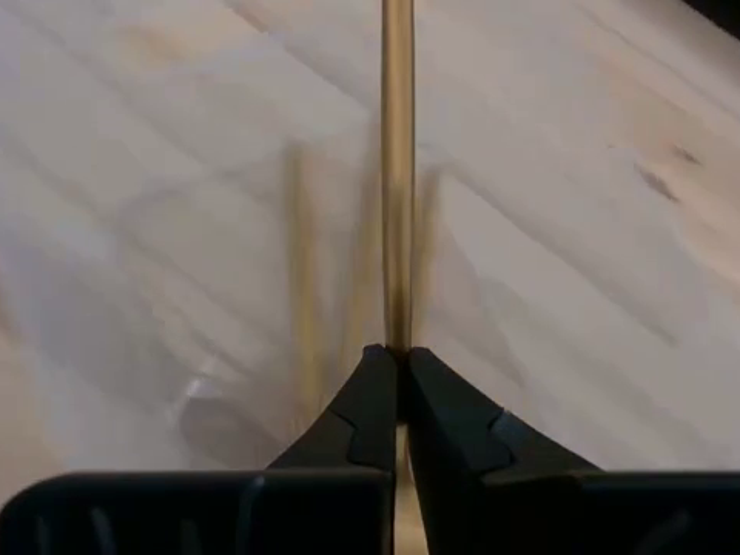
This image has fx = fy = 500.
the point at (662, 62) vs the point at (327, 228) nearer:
The point at (327, 228).
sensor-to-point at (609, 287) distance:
194 mm.
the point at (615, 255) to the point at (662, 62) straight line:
95 mm.
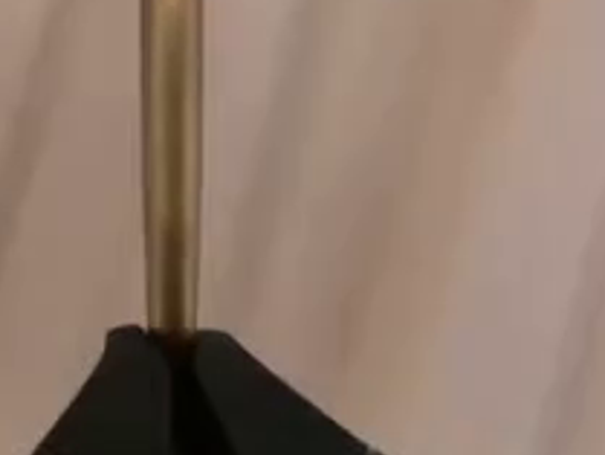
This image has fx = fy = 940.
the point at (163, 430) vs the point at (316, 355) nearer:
The point at (163, 430).
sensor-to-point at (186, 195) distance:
148 mm.
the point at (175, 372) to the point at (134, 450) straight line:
21 mm.
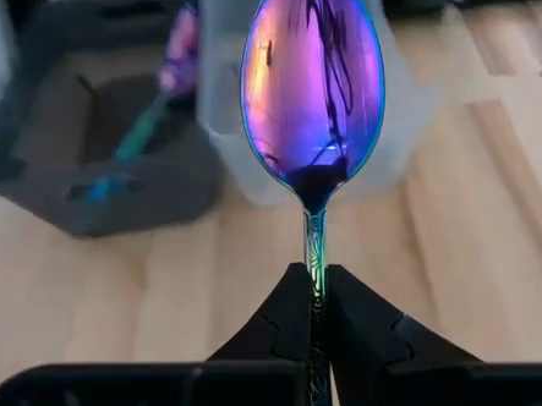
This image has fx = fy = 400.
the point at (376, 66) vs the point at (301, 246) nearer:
The point at (376, 66).
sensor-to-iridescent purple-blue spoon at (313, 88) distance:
105 mm.
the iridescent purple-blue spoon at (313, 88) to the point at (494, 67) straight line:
312 mm.
